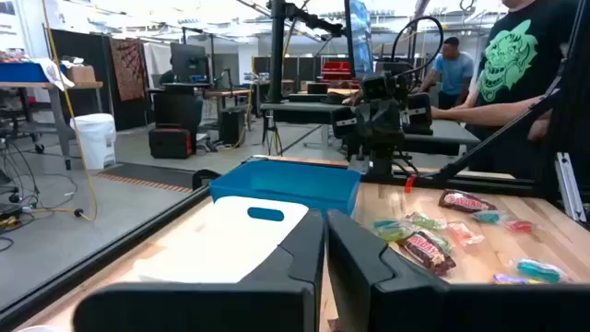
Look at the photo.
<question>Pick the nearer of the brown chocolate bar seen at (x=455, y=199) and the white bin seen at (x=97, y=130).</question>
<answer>The brown chocolate bar</answer>
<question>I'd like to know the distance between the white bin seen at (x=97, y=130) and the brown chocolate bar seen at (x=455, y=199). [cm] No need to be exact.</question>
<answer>About 396 centimetres</answer>
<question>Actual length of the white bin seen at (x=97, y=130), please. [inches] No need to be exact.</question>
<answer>About 25 inches</answer>
